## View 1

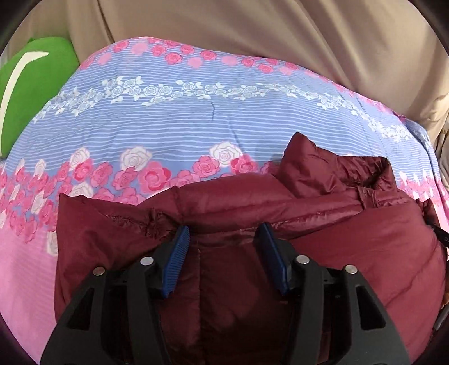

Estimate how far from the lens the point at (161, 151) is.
It's roughly 20.2 centimetres from the lens.

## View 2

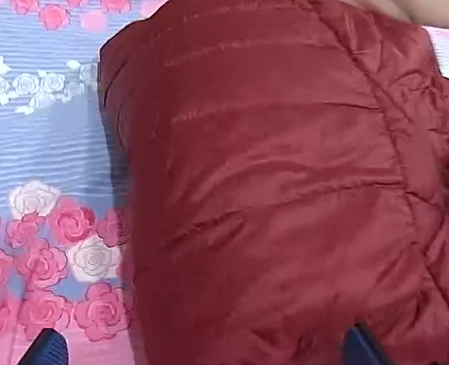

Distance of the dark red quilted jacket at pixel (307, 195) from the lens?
Somewhere near 22.9 centimetres.

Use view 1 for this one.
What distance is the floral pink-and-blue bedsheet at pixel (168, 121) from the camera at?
Roughly 23.0 centimetres.

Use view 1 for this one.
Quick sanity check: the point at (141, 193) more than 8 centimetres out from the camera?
yes

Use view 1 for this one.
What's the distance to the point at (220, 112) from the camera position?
Its depth is about 25.1 centimetres.

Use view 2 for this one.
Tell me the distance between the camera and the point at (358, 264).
Close to 20.6 centimetres.

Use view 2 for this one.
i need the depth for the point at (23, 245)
Looks like 24.0 centimetres.

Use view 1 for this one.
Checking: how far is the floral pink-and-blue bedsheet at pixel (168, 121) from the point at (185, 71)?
Roughly 14.0 centimetres.

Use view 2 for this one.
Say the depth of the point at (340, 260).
Estimated at 20.6 centimetres.

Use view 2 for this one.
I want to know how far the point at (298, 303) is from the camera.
Its depth is about 18.9 centimetres.

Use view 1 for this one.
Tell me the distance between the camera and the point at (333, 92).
27.6 centimetres or so.

